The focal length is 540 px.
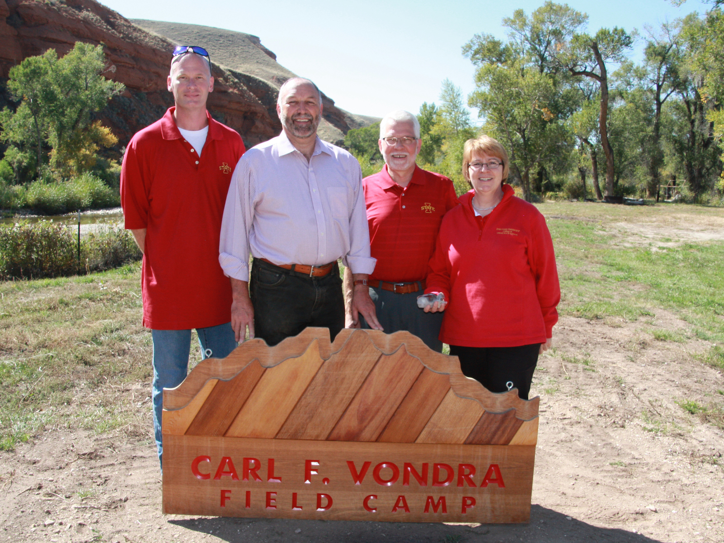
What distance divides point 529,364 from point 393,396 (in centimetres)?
86

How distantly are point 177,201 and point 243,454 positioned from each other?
53.2 inches

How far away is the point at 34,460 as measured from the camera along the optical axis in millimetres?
3470

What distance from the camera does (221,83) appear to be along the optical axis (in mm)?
72765

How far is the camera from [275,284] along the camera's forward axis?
9.49 feet

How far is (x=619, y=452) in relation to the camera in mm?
3798

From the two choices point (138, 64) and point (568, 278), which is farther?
point (138, 64)

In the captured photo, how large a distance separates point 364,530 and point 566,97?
51379mm

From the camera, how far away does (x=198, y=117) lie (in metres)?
2.98

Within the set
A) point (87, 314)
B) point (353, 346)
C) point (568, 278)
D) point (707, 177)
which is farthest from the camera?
point (707, 177)

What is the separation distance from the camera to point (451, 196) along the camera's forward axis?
11.1 ft

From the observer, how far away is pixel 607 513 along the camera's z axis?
304cm

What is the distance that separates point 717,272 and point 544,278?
1077 cm

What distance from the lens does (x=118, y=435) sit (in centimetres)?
386

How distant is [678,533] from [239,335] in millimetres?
2556

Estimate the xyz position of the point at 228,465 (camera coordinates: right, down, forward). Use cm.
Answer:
(-62, 90, 253)

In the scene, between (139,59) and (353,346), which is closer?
(353,346)

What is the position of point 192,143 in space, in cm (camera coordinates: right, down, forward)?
(-93, -70, 297)

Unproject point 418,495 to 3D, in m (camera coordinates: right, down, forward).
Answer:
(0.27, 1.06, 2.55)

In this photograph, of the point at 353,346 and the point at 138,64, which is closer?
the point at 353,346

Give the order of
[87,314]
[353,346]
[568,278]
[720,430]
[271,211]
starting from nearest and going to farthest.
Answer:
1. [353,346]
2. [271,211]
3. [720,430]
4. [87,314]
5. [568,278]

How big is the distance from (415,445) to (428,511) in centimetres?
32

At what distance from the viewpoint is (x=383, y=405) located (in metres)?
2.49
